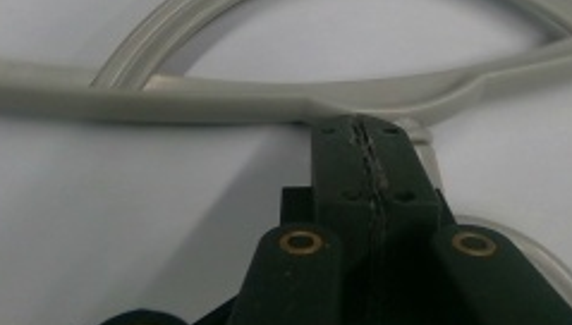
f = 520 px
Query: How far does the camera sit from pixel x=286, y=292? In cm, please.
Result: 6.4
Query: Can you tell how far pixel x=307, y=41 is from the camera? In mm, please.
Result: 114
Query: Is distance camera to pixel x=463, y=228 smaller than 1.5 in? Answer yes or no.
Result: no
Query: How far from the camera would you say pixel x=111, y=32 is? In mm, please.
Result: 122
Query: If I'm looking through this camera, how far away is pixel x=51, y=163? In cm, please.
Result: 11.3
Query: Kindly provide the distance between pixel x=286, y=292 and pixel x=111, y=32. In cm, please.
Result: 8.5
